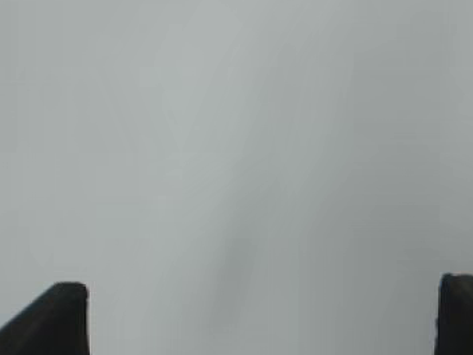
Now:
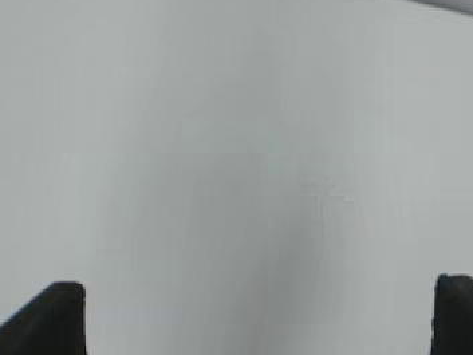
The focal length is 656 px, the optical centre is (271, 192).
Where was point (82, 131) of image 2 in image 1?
[230, 53]
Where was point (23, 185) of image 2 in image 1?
[168, 121]
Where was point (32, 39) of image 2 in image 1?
out of view
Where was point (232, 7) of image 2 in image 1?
out of view
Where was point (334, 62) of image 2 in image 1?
out of view
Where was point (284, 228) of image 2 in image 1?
out of view
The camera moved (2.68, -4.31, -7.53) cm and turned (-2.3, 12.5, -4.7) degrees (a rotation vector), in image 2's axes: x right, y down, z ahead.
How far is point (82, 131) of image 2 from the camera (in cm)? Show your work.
Match in image 1: (230, 53)
Lens distortion: small
Without the rotation = (230, 53) rotated by (2.3, -12.5, 4.7) degrees = (94, 10)
Disparity in y = 10 - 131 = -121 px
Pixels from centre = 10 - 192 = -182 px
Depth = (focal length × move down - pixels from centre × move ahead) / disparity = (656 × (-4.31) - (-182) × (-7.53)) / (-121) = (-2827.36 - 1370.46) / (-121) = -4197.82 / (-121) = 34.7 cm
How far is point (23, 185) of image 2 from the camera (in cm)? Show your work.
Match in image 1: (168, 121)
Lens distortion: small
Without the rotation = (168, 121) rotated by (2.3, -12.5, 4.7) degrees = (21, 74)
Disparity in y = 74 - 185 = -111 px
Pixels from centre = 74 - 192 = -118 px
Depth = (focal length × move down - pixels from centre × move ahead) / disparity = (656 × (-4.31) - (-118) × (-7.53)) / (-111) = (-2827.36 - 888.54) / (-111) = -3715.9 / (-111) = 33.5 cm
